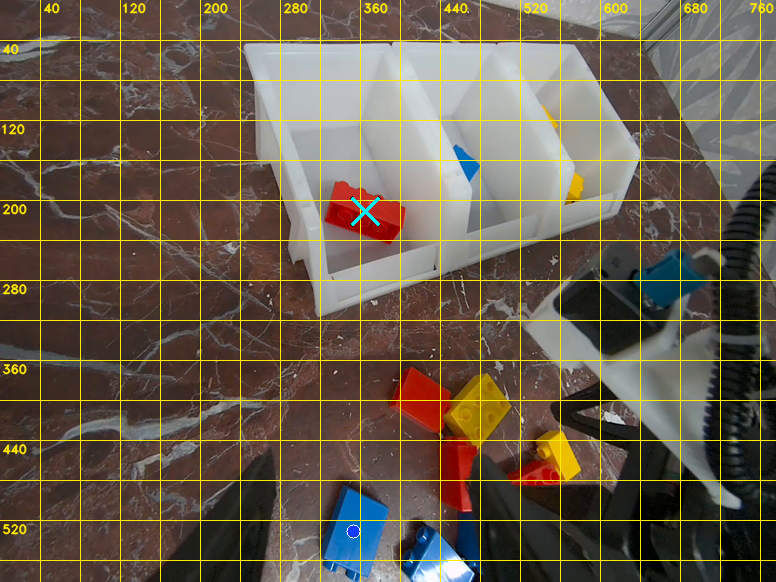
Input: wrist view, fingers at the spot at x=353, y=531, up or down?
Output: Down
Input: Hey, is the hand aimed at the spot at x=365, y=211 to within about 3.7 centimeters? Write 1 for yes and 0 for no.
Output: 1
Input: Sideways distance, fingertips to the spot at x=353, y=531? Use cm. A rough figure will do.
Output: Left 1 centimeter
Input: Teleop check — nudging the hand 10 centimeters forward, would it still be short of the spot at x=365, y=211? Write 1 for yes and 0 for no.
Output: 1
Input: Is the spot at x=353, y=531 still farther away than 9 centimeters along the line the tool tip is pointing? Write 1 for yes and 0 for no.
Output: 0
